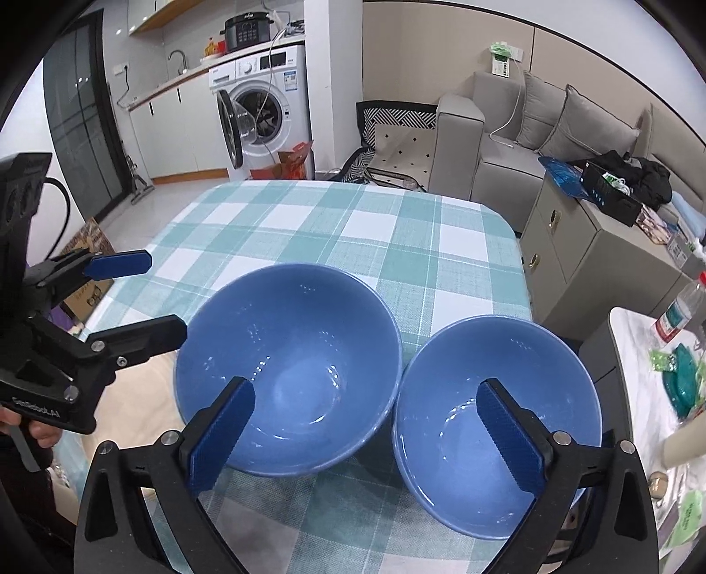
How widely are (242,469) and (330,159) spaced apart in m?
1.476

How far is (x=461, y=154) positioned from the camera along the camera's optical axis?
34.62 inches

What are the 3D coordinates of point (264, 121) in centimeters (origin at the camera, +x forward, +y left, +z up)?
(113.5, 54.5, 99.5)

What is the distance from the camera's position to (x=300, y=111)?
1.071 metres

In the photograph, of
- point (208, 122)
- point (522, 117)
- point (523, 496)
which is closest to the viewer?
point (523, 496)

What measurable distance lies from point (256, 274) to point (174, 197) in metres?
2.015

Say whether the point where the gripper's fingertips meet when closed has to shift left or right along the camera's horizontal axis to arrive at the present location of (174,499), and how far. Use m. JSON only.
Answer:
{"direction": "left", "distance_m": 0.046}

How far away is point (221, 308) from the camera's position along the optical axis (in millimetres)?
208

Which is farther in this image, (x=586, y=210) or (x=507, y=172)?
(x=507, y=172)

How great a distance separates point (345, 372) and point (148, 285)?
0.373 metres

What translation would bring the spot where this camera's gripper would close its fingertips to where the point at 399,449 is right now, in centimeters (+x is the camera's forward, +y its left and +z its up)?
(0.8, -1.8, -4.5)

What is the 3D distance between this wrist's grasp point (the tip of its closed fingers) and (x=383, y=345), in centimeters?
5.8

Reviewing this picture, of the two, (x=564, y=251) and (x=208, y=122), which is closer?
(x=564, y=251)

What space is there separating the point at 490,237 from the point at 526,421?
0.385 meters

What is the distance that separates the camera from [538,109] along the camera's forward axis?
0.880 meters

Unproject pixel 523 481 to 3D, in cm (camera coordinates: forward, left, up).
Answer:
(6.2, -5.0, -5.6)

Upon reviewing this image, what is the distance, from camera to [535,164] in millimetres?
911

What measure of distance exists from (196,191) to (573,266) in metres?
2.095

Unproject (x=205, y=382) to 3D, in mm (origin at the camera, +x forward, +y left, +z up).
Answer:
(180, 125, -60)

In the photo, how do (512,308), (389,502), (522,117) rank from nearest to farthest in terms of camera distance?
(389,502), (512,308), (522,117)

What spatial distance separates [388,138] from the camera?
156.1cm

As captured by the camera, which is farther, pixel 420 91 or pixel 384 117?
pixel 384 117

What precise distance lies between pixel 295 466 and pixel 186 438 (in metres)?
0.082

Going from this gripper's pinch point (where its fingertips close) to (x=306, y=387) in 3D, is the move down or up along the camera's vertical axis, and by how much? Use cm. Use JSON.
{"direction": "down", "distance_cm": 3.6}

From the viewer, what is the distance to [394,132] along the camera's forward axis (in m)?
1.518

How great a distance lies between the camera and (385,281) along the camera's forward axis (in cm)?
33.5

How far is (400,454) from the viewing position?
13.5 cm
